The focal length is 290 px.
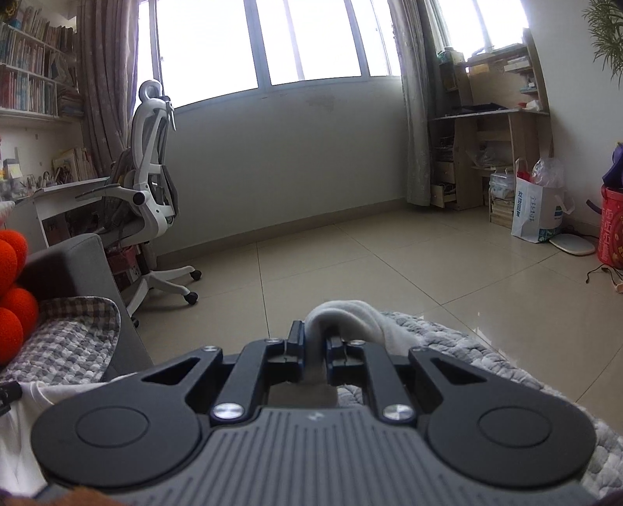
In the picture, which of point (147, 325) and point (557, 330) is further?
point (147, 325)

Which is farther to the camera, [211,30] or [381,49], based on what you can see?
[381,49]

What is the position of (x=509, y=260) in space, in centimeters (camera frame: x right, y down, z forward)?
(91.9, 0.9, 112.8)

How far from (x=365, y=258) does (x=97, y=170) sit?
6.105 feet

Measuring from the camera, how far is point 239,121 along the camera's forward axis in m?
1.813

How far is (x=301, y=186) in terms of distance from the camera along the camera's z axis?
2.048 metres

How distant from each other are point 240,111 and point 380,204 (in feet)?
4.155

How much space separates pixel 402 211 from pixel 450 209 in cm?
37.8

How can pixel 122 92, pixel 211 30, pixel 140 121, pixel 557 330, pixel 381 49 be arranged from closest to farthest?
pixel 557 330
pixel 140 121
pixel 122 92
pixel 211 30
pixel 381 49

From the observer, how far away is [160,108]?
1.052 meters

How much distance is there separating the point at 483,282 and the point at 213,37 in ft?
7.525

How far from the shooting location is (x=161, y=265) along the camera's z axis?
189.9 centimetres

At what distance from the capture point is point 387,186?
7.121ft

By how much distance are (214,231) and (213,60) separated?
4.193 feet

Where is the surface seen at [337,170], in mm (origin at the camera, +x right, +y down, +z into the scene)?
(182, -648, 2063)

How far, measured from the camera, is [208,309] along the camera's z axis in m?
1.237

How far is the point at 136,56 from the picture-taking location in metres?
1.345

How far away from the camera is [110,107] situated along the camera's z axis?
1.387m

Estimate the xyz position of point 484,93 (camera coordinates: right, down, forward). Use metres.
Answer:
(1.303, -1.251, 1.644)

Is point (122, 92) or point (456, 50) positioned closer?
point (122, 92)

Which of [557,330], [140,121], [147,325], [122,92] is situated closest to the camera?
[557,330]

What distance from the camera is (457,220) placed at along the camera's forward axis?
1776mm

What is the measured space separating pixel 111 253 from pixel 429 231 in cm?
187.5
